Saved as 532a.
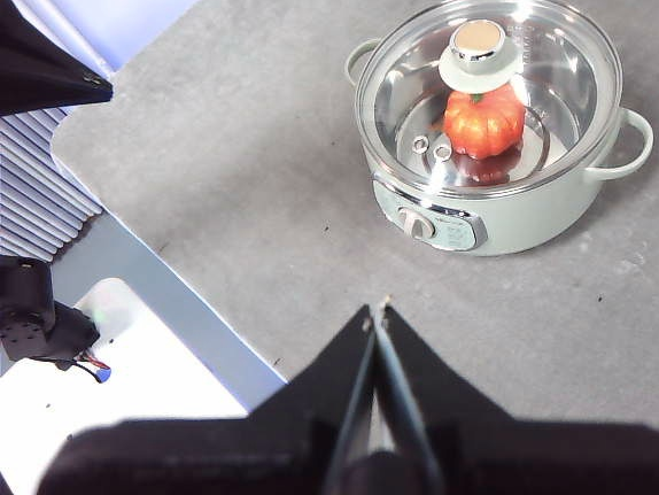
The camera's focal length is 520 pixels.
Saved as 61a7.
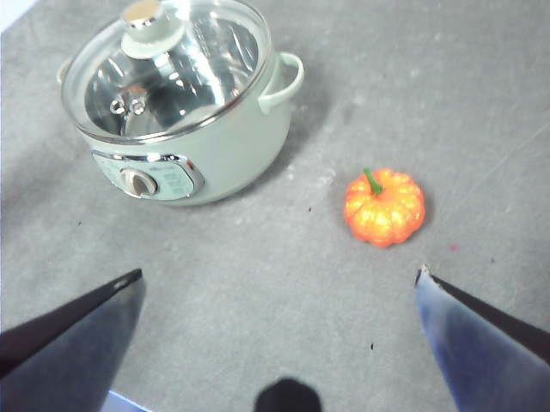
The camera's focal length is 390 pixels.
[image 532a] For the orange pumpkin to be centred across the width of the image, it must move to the left.
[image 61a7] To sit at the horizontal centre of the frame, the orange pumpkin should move left.
